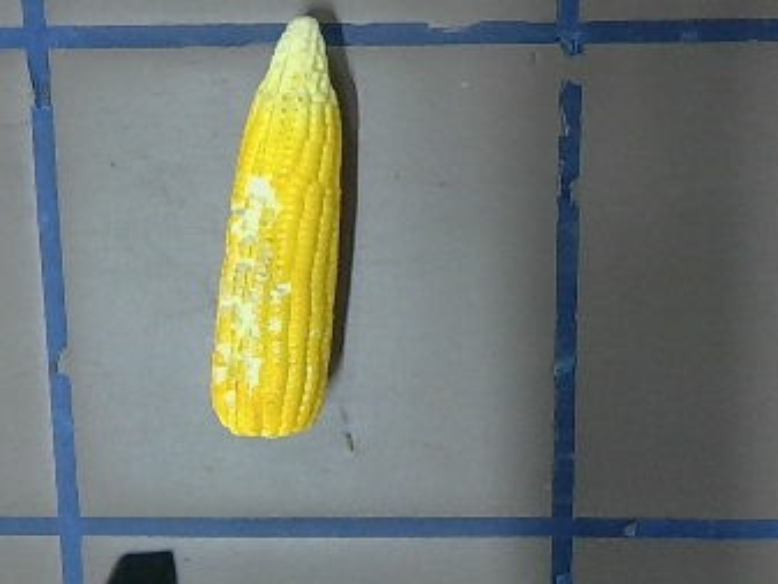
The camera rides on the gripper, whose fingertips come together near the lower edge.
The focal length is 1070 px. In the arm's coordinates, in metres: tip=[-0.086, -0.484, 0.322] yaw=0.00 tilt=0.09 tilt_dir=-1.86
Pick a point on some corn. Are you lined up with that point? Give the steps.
Corn: at (280, 266)
Where the gripper would land: (459, 173)
Offset right in the picture ≈ -0.078 m
Offset up in the picture ≈ -0.034 m
Picture right, in the arm's axes = (cos(yaw), sin(yaw)) = (cos(0.00), sin(0.00)) = (1.000, 0.000)
Picture up, in the arm's axes = (-sin(yaw), cos(yaw)) = (0.000, 1.000)
Move = offset right * picture right + offset up * picture up = -0.078 * (1.000, 0.000) + (-0.034) * (0.000, 1.000) = (-0.078, -0.034) m
Target = tip + move = (-0.086, -0.484) + (-0.078, -0.034) = (-0.164, -0.518) m
Length of the move = sqrt((-0.078)^2 + (-0.034)^2) = 0.085 m
Lined up (within 0.02 m)? 0.085 >= 0.02, so no
